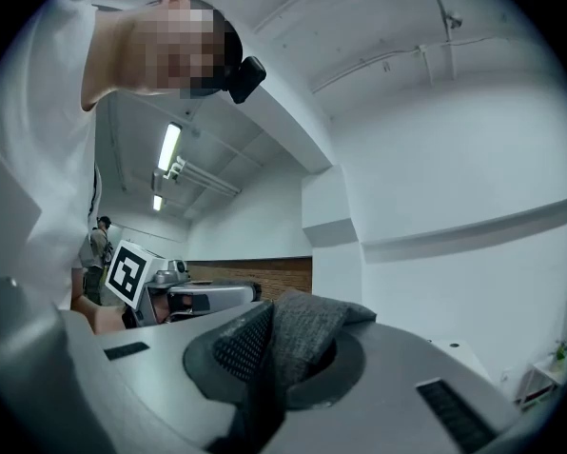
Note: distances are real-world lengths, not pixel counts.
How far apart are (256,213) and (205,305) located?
87.71 inches

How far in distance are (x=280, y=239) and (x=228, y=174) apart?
2.103 m

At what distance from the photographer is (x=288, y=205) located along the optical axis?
73.26 inches

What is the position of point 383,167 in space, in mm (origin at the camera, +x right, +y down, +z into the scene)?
(925, -549, 1124)

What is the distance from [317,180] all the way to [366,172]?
487mm

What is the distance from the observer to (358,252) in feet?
3.454

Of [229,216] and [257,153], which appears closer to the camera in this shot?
[257,153]

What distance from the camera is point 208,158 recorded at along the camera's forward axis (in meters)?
2.550

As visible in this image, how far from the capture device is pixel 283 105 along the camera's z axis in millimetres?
769

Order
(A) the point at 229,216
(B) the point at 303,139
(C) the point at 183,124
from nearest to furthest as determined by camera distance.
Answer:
(B) the point at 303,139 < (C) the point at 183,124 < (A) the point at 229,216

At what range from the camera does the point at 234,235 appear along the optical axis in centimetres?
259.3

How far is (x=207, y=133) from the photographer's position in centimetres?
196.5

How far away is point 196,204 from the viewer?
425.6cm

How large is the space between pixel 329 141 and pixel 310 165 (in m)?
0.505

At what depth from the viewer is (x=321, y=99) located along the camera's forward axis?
1.509m

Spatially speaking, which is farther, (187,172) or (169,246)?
(169,246)

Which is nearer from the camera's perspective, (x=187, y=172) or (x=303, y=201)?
(x=303, y=201)

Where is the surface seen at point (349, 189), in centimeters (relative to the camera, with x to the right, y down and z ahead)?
(57.9, -32.4, 118.2)

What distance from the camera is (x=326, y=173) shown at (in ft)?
4.239

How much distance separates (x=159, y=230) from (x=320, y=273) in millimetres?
6138

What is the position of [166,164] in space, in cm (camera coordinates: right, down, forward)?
(-228.3, -126.1, 220.1)

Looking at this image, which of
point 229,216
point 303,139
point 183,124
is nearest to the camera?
point 303,139

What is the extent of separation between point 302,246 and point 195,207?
444.2cm
